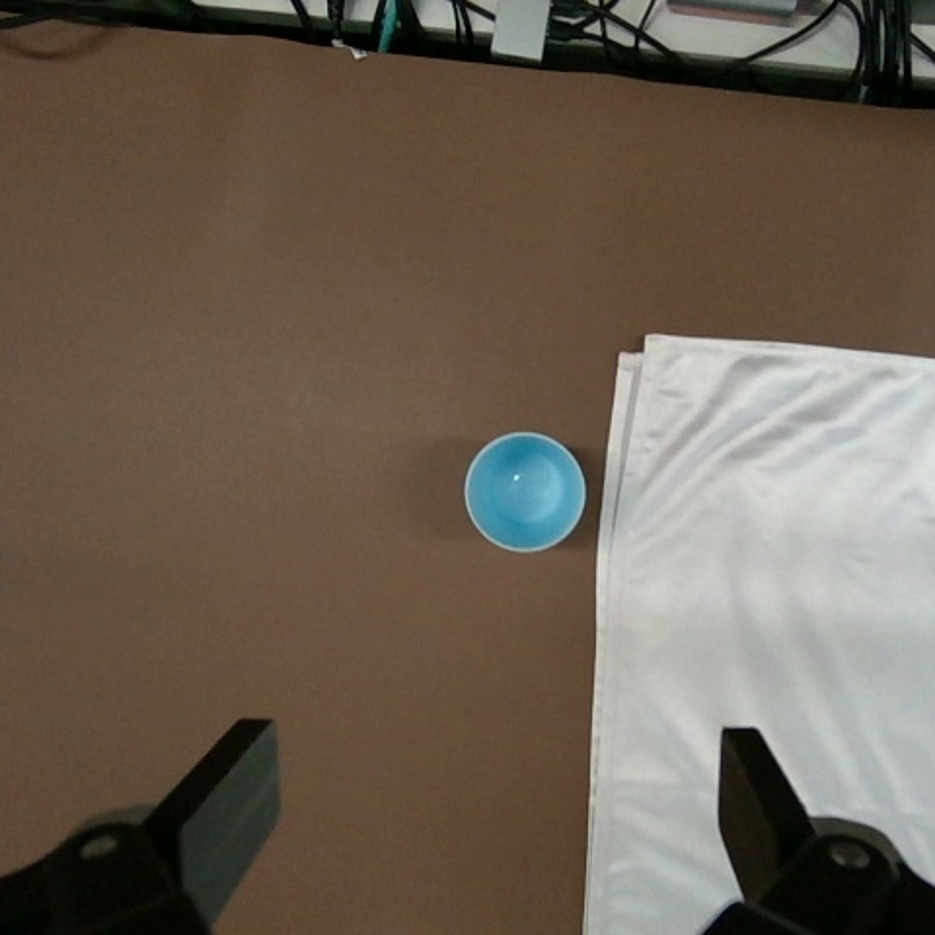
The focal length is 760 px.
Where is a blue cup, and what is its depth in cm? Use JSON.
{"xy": [526, 482], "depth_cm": 55.8}
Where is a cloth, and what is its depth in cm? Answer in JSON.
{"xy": [881, 560], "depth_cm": 56.7}
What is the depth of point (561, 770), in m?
0.569
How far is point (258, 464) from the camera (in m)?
0.566
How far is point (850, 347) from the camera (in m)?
0.567
